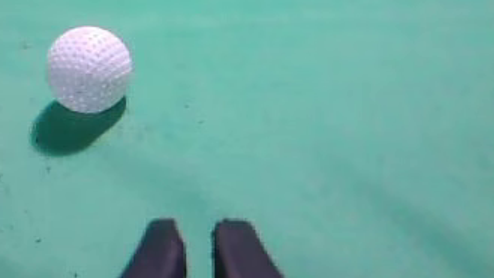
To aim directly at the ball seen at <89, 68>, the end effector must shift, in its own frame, down.
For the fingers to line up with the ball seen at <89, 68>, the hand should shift 4 cm to the left.
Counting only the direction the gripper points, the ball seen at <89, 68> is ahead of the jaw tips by 20 cm.
